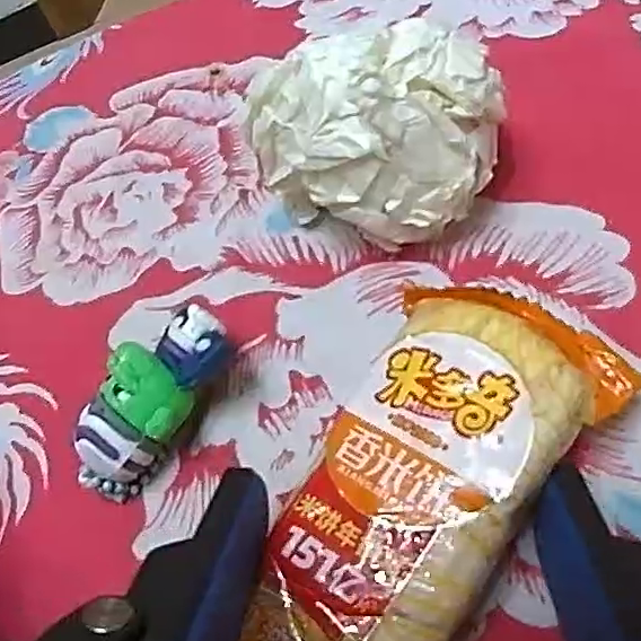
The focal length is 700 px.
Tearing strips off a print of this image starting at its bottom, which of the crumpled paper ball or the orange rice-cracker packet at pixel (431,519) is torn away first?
The orange rice-cracker packet.
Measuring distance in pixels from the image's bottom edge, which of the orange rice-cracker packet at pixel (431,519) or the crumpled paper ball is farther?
The crumpled paper ball.
